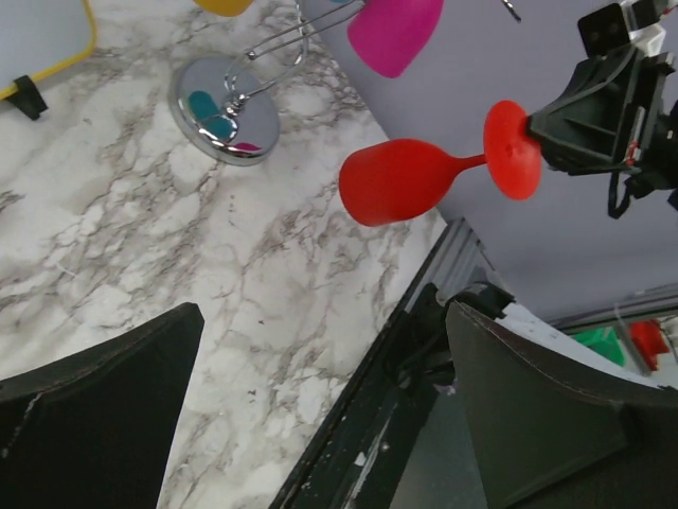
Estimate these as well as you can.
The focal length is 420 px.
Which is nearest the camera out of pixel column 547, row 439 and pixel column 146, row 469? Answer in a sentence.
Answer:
Of pixel column 547, row 439 and pixel column 146, row 469, the lower depth value goes to pixel column 547, row 439.
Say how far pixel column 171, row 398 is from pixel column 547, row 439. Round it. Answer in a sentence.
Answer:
Pixel column 171, row 398 and pixel column 547, row 439 sit about 10 cm from each other.
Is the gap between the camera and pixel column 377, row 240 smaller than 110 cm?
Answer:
Yes.
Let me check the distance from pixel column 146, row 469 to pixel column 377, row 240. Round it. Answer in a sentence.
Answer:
The direct distance between pixel column 146, row 469 and pixel column 377, row 240 works out to 57 cm.
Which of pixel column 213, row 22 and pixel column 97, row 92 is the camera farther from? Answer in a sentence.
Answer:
Measured from the camera, the farther of pixel column 213, row 22 and pixel column 97, row 92 is pixel column 213, row 22.
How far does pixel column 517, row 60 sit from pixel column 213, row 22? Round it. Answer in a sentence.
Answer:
The distance from pixel column 213, row 22 to pixel column 517, row 60 is 46 cm.
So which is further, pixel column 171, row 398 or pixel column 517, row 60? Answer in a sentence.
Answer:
Ranking pixel column 171, row 398 and pixel column 517, row 60 by depth, the farther comes out as pixel column 517, row 60.
